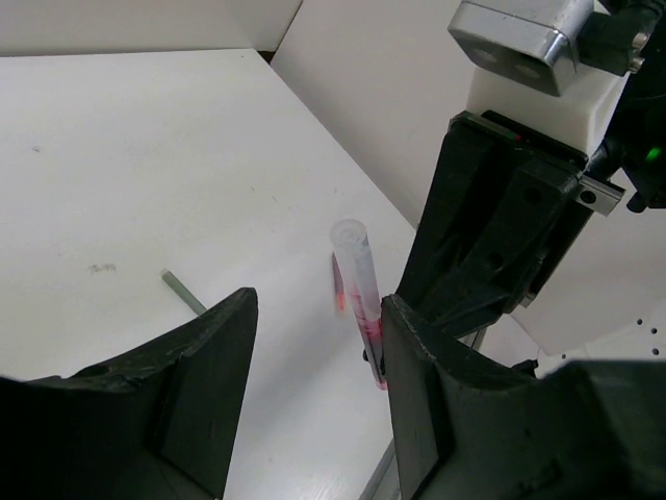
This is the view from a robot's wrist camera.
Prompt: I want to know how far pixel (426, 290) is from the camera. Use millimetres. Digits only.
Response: 201

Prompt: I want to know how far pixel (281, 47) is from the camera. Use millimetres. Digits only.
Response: 907

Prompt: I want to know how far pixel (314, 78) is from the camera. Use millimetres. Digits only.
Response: 895

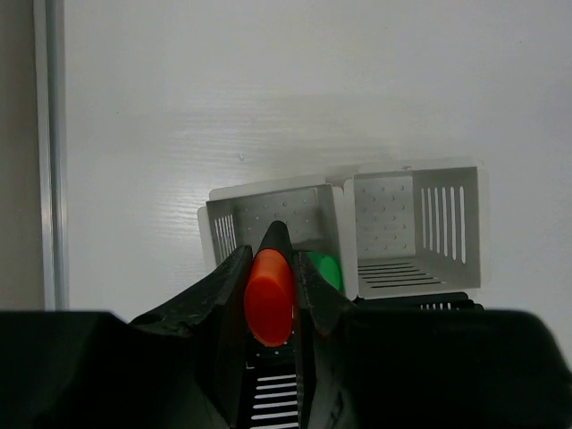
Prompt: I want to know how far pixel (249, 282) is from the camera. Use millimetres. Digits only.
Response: 117

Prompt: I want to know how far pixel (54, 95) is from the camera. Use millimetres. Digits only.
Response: 322

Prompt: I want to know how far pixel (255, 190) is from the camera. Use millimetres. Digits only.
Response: 207

